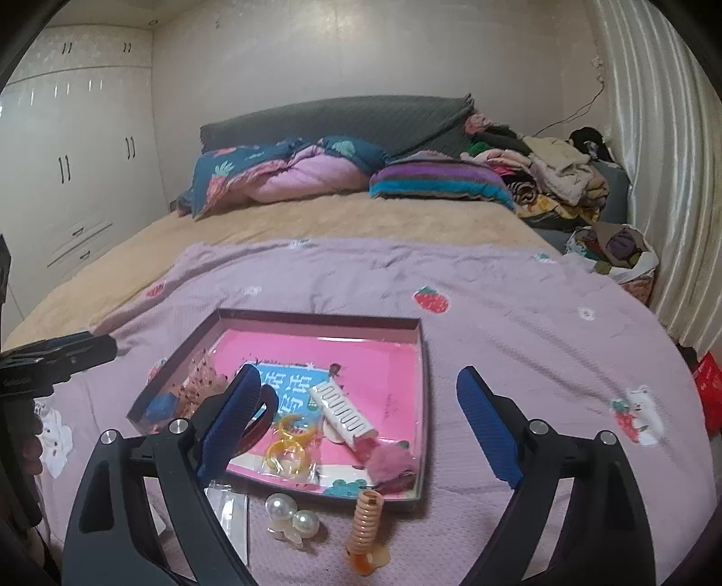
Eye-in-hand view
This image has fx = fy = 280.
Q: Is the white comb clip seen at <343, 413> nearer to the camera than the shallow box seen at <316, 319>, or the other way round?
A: white comb clip
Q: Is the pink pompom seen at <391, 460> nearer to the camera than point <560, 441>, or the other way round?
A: point <560, 441>
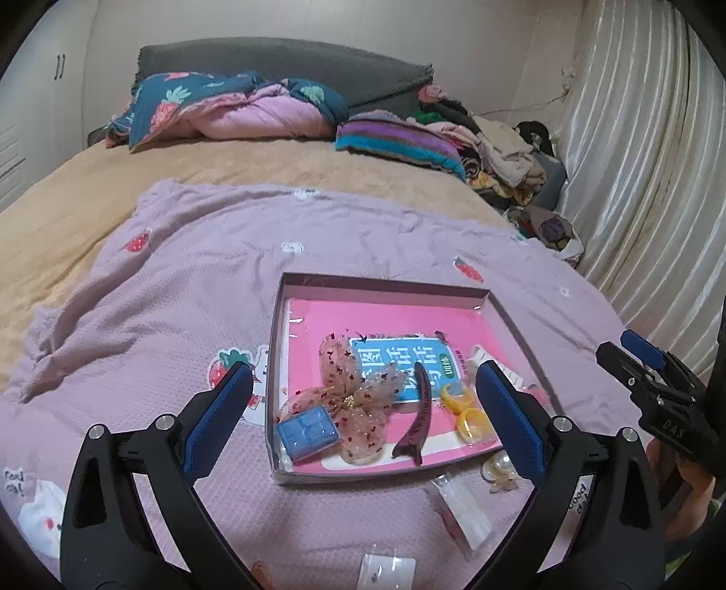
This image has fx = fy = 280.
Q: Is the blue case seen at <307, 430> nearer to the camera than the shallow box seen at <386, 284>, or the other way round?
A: blue case
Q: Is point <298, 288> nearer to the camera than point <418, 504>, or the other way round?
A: point <418, 504>
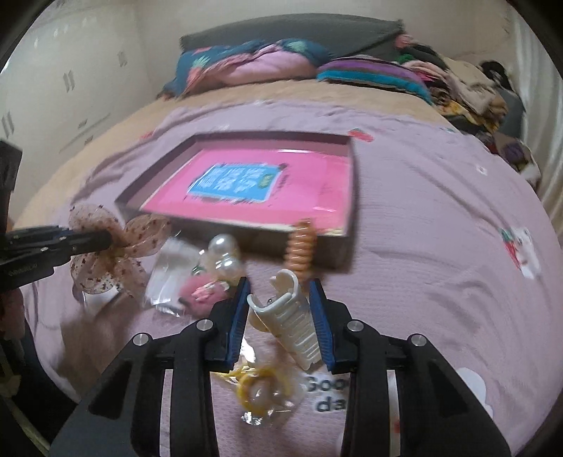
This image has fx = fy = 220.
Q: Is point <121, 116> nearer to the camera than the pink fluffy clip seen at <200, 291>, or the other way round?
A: pink fluffy clip seen at <200, 291>
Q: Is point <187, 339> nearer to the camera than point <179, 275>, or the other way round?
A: point <187, 339>
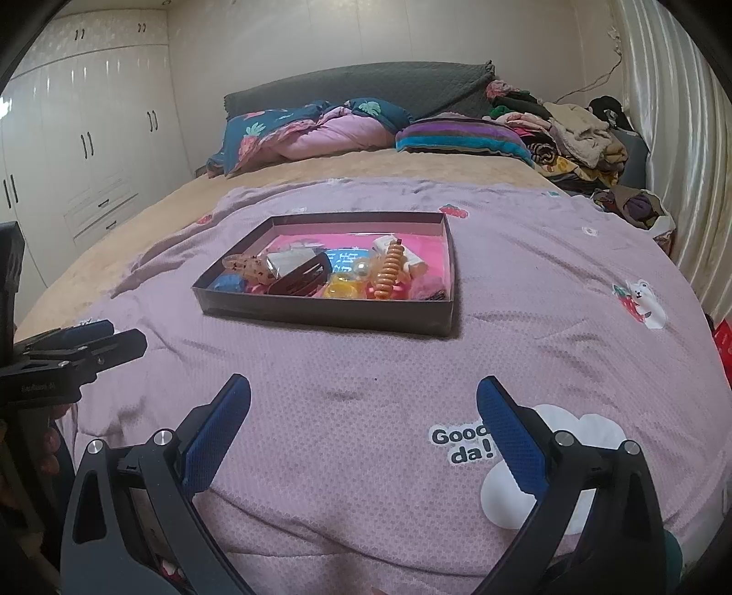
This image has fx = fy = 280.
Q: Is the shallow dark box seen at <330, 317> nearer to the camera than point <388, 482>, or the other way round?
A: point <388, 482>
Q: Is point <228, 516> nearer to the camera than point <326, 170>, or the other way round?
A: point <228, 516>
